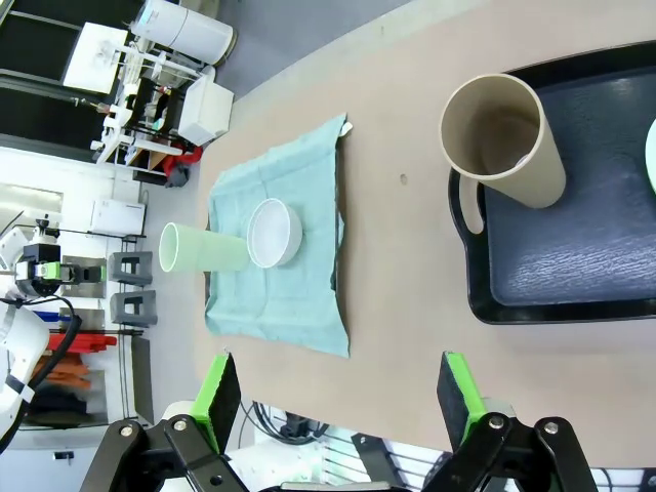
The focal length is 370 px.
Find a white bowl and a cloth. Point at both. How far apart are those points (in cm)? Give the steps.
White bowl: at (274, 238), depth ≈ 53.0 cm
Cloth: at (285, 302), depth ≈ 51.6 cm
Difference across the image ≈ 9.3 cm
Depth difference = 53.0 − 51.6 = 1.4 cm
Straight-line distance = √(difference across the image² + depth difference²) = √(9.3² + 1.4²) = 9.4 cm
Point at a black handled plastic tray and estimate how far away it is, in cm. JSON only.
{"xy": [575, 260], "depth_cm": 33.6}
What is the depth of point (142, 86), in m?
2.146
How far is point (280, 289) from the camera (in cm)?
52.1
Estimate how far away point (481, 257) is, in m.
0.389
